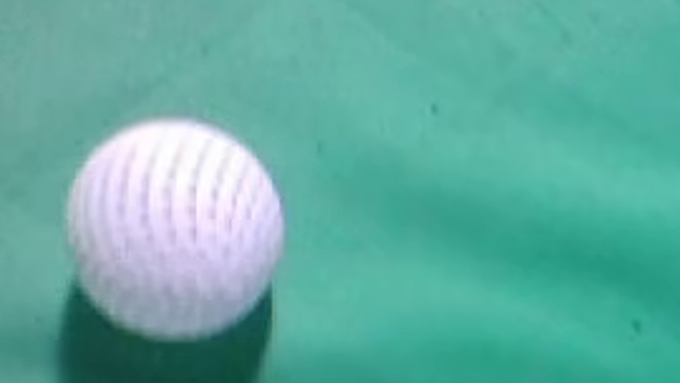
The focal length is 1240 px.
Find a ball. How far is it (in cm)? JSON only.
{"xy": [175, 210], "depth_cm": 22.4}
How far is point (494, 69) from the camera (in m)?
0.270
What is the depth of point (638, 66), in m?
0.274
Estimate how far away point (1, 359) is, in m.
0.252
